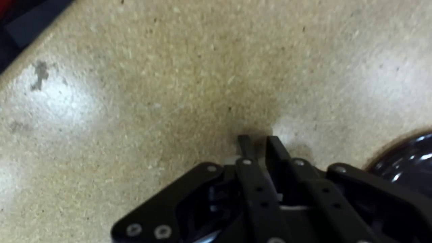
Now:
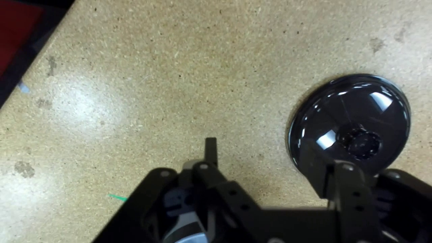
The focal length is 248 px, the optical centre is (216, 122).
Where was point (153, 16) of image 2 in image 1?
[208, 23]
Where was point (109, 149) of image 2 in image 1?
[112, 196]
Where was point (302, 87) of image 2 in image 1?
[384, 137]
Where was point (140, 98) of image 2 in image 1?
[168, 133]
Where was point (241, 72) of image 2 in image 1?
[313, 111]
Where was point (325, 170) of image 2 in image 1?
on the gripper
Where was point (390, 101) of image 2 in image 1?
out of view
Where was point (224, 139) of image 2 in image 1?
hidden
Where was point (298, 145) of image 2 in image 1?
hidden
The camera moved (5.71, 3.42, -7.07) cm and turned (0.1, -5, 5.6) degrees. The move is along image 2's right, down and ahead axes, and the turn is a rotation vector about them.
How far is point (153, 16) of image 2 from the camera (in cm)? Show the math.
Same point in image 1: (208, 23)
Lens distortion: small
With the camera's turn undone = (208, 23) rotated by (-0.1, 5, -5.6) degrees = (220, 24)
Shift in x = 220 - 153 = 67 px
Pixels from centre = 220 - 216 = 4 px
Depth = (focal length × move right - pixels from centre × move ahead) / shift = (248 × 5.71 - 4 × (-7.07)) / 67 = (1416.08 - (-28.28)) / 67 = 1444.36 / 67 = 21.6 cm
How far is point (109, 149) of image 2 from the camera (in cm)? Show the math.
Same point in image 1: (112, 196)
Lens distortion: small
With the camera's turn undone = (112, 196) rotated by (-0.1, 5, -5.6) degrees = (144, 203)
Shift in y = 203 - 149 = 54 px
Pixels from centre = 203 - 122 = 81 px
Depth = (focal length × move down - pixels from centre × move ahead) / shift = (248 × 3.42 - 81 × (-7.07)) / 54 = (848.16 - (-572.67)) / 54 = 1420.83 / 54 = 26.3 cm
